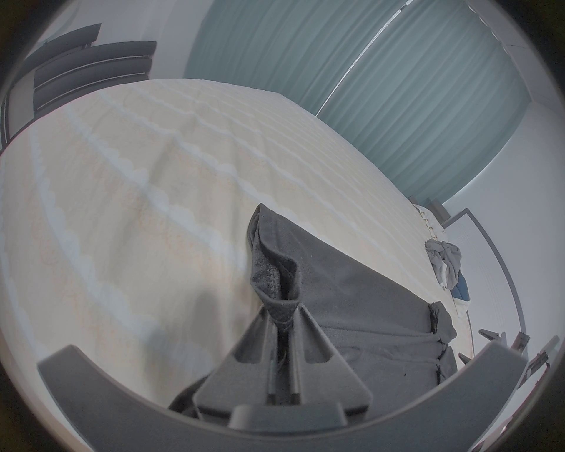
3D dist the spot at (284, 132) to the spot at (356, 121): 127.6 centimetres
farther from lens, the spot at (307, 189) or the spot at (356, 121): the spot at (356, 121)
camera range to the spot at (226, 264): 10.6 centimetres
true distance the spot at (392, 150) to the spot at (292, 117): 126.1 centimetres
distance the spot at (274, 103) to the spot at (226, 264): 70.1 centimetres
